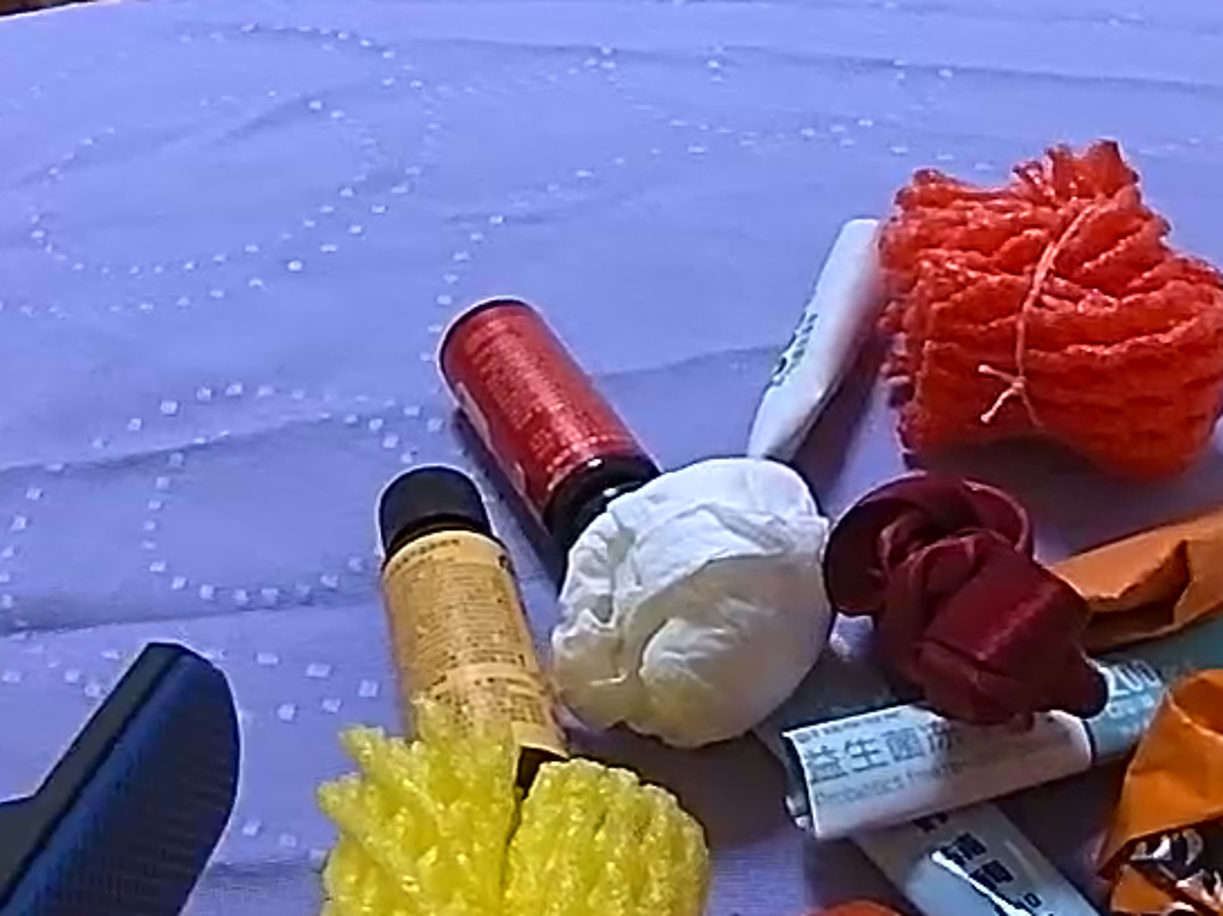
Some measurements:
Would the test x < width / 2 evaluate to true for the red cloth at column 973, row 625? no
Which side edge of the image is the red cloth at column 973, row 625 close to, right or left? right
